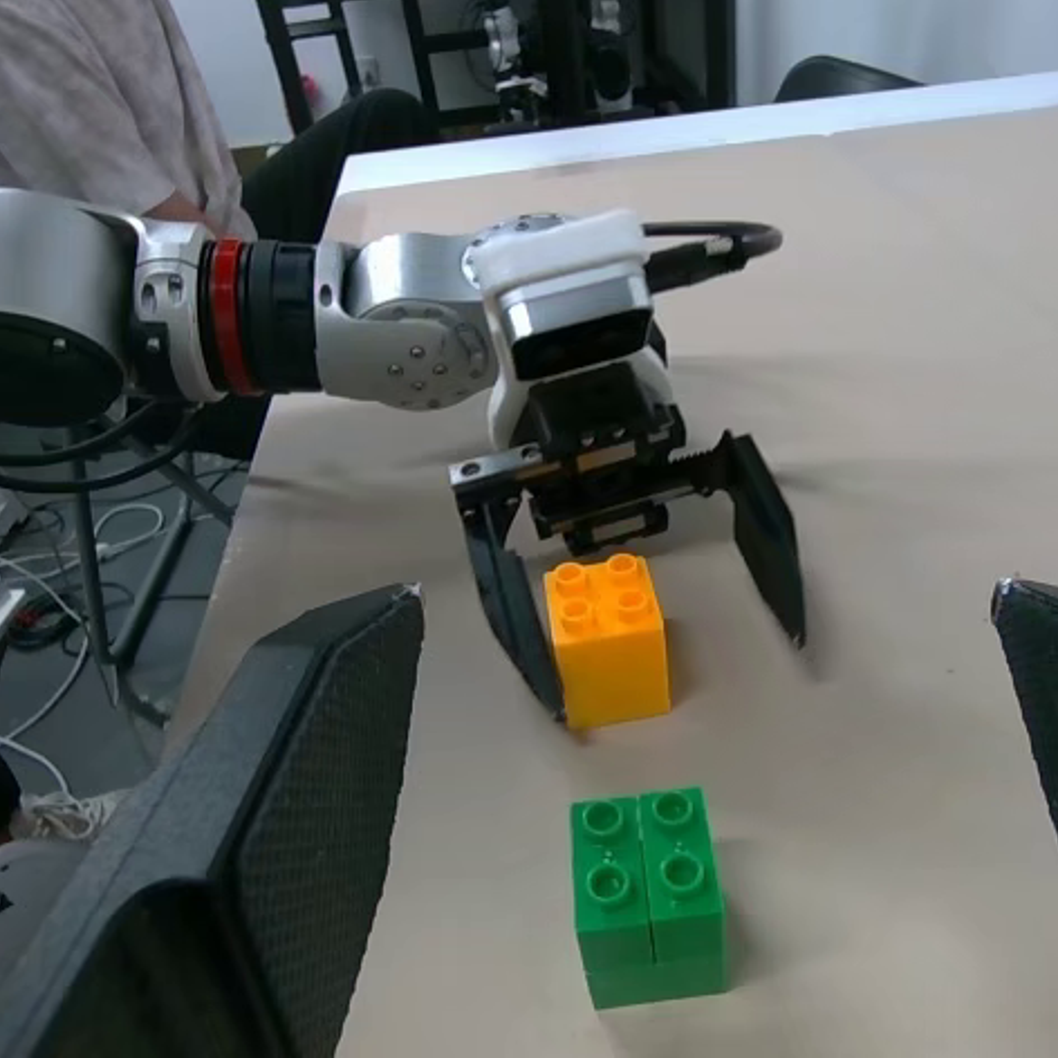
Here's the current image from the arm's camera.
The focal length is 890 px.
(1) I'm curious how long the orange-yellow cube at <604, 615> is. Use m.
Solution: 0.049 metres
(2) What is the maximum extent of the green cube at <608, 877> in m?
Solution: 0.035 metres
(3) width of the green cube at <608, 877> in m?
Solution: 0.015 metres
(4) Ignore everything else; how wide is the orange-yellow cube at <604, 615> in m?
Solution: 0.032 metres
